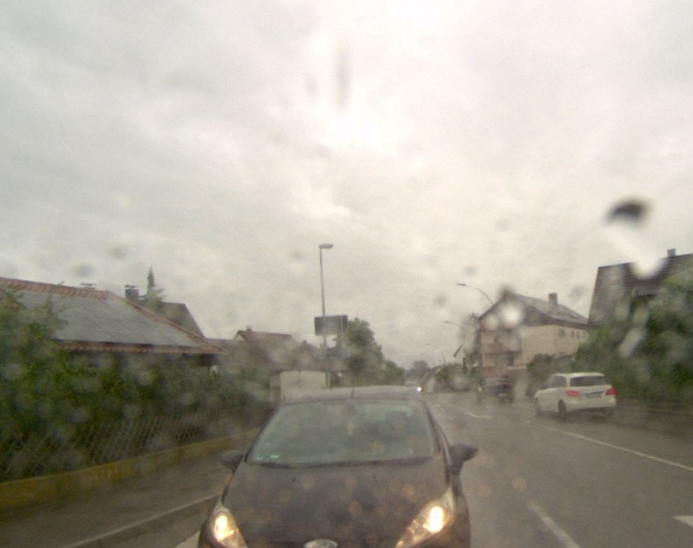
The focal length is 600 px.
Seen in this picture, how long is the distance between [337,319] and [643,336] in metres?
13.8

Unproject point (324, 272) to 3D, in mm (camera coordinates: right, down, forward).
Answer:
(-789, 55, 28979)

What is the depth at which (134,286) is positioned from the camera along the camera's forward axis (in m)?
53.9

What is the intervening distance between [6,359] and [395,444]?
10.3 metres

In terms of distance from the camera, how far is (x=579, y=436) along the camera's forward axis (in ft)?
45.7

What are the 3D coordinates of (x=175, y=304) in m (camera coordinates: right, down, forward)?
(-15.08, 3.16, 57.34)

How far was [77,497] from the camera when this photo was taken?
26.5 ft

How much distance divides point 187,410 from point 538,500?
7306 millimetres

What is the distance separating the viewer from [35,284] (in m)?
21.1

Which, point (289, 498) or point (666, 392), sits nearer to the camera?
point (289, 498)

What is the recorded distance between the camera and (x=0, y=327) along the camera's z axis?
12.6 m

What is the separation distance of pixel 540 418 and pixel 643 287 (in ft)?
68.4

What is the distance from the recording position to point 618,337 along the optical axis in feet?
85.1

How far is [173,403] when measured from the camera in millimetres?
11117

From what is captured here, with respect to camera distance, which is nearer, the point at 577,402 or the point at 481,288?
the point at 577,402

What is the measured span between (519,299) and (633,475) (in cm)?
6151

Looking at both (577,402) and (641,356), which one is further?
(641,356)

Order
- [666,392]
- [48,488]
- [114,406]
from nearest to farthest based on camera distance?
[48,488] → [114,406] → [666,392]

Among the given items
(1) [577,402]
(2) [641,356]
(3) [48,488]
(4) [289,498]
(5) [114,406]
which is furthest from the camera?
(2) [641,356]

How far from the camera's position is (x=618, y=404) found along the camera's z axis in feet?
56.2

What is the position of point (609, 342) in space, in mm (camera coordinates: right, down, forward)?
(12227, 3077, 26007)

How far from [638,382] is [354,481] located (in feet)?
76.1

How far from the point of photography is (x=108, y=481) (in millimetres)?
8756
